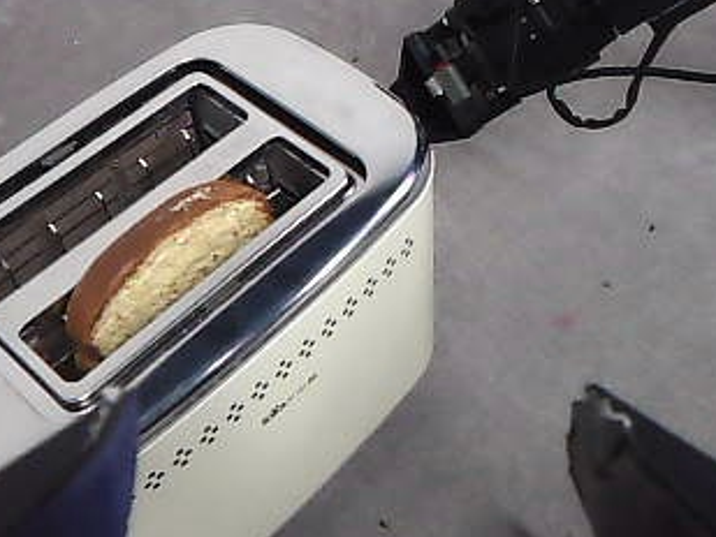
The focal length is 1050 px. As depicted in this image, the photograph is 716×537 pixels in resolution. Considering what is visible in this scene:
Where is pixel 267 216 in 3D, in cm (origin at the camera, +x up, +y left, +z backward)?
(2.2, 3.8, -43.7)

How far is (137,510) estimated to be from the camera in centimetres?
40.8

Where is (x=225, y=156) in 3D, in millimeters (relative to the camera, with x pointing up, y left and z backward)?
(50, 58, -461)

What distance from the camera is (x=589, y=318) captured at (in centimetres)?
61.1

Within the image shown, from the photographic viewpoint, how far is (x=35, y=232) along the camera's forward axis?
453mm

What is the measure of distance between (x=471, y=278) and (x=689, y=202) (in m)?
0.148

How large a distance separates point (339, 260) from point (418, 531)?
7.23 inches

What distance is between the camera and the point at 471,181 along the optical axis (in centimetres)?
67.9

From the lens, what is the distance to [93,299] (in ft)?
1.344

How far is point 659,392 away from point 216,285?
0.283m

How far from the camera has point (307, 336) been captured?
1.409 feet

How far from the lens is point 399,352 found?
0.523 meters

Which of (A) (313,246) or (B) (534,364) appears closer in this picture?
(A) (313,246)

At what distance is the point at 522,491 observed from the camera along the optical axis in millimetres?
551

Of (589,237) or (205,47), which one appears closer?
(205,47)

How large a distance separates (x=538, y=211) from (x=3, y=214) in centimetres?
34.0

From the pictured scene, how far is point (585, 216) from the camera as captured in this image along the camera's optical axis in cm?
65.6

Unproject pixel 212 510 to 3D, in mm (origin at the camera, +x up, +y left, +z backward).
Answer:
(-103, 62, -454)

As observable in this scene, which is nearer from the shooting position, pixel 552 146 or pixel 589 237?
pixel 589 237

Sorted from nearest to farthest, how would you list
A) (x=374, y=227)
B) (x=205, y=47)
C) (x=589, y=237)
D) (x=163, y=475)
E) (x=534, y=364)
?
(x=163, y=475), (x=374, y=227), (x=205, y=47), (x=534, y=364), (x=589, y=237)

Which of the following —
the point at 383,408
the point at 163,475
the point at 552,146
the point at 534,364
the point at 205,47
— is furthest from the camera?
the point at 552,146

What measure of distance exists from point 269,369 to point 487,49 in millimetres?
223

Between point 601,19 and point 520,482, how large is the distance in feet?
0.795
